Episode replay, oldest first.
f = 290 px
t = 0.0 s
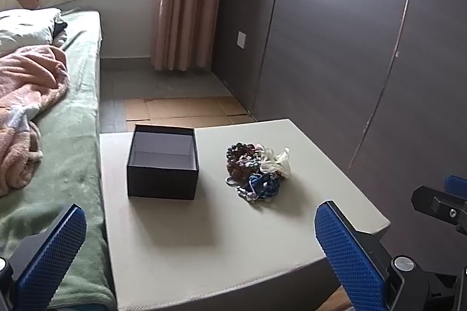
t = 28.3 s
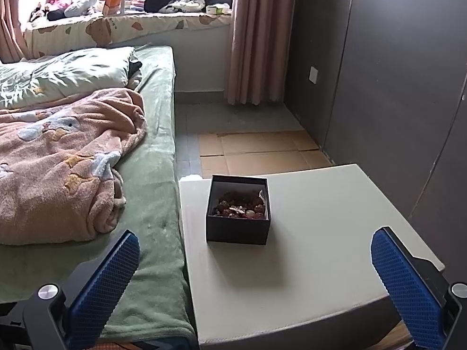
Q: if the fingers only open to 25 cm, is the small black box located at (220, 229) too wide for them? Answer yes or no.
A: no
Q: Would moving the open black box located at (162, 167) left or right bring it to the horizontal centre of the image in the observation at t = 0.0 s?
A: right
